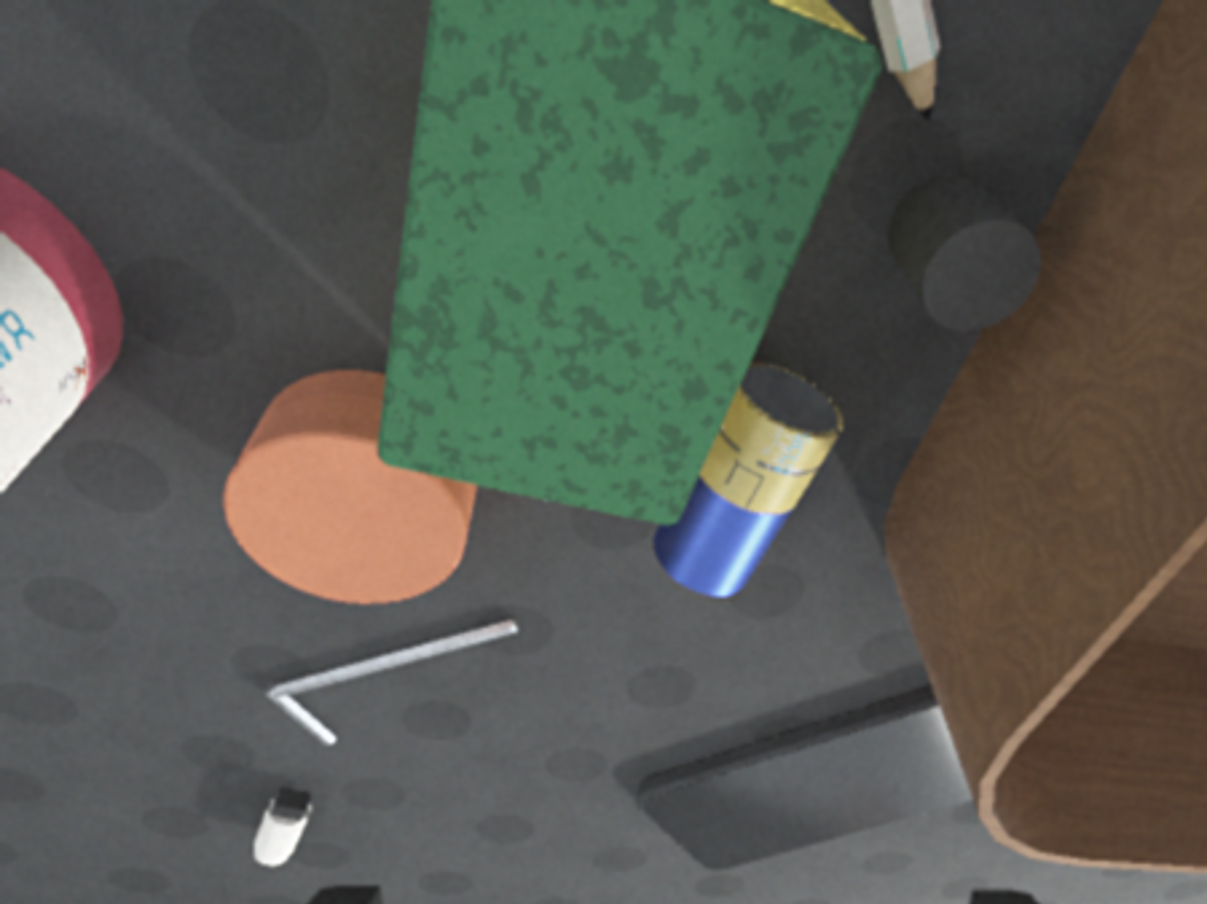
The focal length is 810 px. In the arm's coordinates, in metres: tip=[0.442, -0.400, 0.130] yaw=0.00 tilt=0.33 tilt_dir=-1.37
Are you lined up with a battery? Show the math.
Battery: at (749, 481)
Spot straight below the gripper: (653, 489)
Gap right in the image ~ 0.020 m
Gap up in the image ~ -0.007 m
Image right, in the arm's axes = (cos(yaw), sin(yaw)) = (cos(0.00), sin(0.00)) = (1.000, 0.000)
Image up, in the arm's axes = (-sin(yaw), cos(yaw)) = (0.000, 1.000)
Move = gap right * image right + gap up * image up = 0.020 * (1.000, 0.000) + (-0.007) * (0.000, 1.000) = (0.020, -0.007) m
Goal = tip + move = (0.442, -0.400) + (0.020, -0.007) = (0.462, -0.407) m
Distance to move = sqrt(0.020**2 + (-0.007)**2) = 0.021 m
Lined up (within 0.02 m)? 0.021 >= 0.02, so no
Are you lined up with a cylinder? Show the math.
Cylinder: at (341, 497)
Spot straight below the gripper: (653, 489)
Gap right in the image ~ -0.065 m
Gap up in the image ~ -0.009 m
Image right, in the arm's axes = (cos(yaw), sin(yaw)) = (cos(0.00), sin(0.00)) = (1.000, 0.000)
Image up, in the arm's axes = (-sin(yaw), cos(yaw)) = (0.000, 1.000)
Move = gap right * image right + gap up * image up = -0.065 * (1.000, 0.000) + (-0.009) * (0.000, 1.000) = (-0.065, -0.009) m
Goal = tip + move = (0.442, -0.400) + (-0.065, -0.009) = (0.377, -0.409) m
Distance to move = sqrt((-0.065)**2 + (-0.009)**2) = 0.066 m
Lined up (within 0.02 m)? 0.066 >= 0.02, so no
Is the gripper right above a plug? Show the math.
Plug: at (282, 824)
Spot straight below the gripper: (653, 489)
Gap right in the image ~ -0.129 m
Gap up in the image ~ -0.163 m
Image right, in the arm's axes = (cos(yaw), sin(yaw)) = (cos(0.00), sin(0.00)) = (1.000, 0.000)
Image up, in the arm's axes = (-sin(yaw), cos(yaw)) = (0.000, 1.000)
Move = gap right * image right + gap up * image up = -0.129 * (1.000, 0.000) + (-0.163) * (0.000, 1.000) = (-0.129, -0.163) m
Goal = tip + move = (0.442, -0.400) + (-0.129, -0.163) = (0.313, -0.563) m
Distance to move = sqrt((-0.129)**2 + (-0.163)**2) = 0.208 m
Lined up (within 0.02 m)? 0.208 >= 0.02, so no
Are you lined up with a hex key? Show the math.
Hex key: at (371, 666)
Spot straight below the gripper: (653, 489)
Gap right in the image ~ -0.083 m
Gap up in the image ~ -0.090 m
Image right, in the arm's axes = (cos(yaw), sin(yaw)) = (cos(0.00), sin(0.00)) = (1.000, 0.000)
Image up, in the arm's axes = (-sin(yaw), cos(yaw)) = (0.000, 1.000)
Move = gap right * image right + gap up * image up = -0.083 * (1.000, 0.000) + (-0.090) * (0.000, 1.000) = (-0.083, -0.090) m
Goal = tip + move = (0.442, -0.400) + (-0.083, -0.090) = (0.359, -0.490) m
Distance to move = sqrt((-0.083)**2 + (-0.090)**2) = 0.122 m
Lined up (within 0.02 m)? 0.122 >= 0.02, so no
